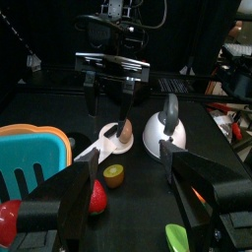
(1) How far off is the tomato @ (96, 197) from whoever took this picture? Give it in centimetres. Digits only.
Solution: 32.2
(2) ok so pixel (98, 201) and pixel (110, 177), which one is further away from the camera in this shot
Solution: pixel (110, 177)
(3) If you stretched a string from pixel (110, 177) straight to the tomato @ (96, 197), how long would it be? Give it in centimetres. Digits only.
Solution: 5.9
